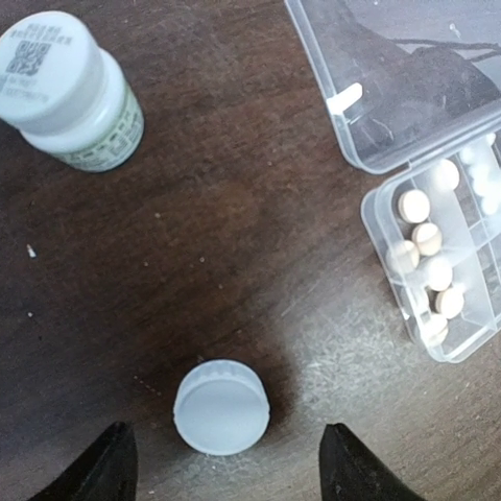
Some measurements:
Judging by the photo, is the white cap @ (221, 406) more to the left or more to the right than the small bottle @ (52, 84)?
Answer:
Right
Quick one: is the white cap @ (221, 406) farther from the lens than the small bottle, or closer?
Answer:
Farther
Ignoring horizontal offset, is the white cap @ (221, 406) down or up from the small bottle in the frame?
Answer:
Down
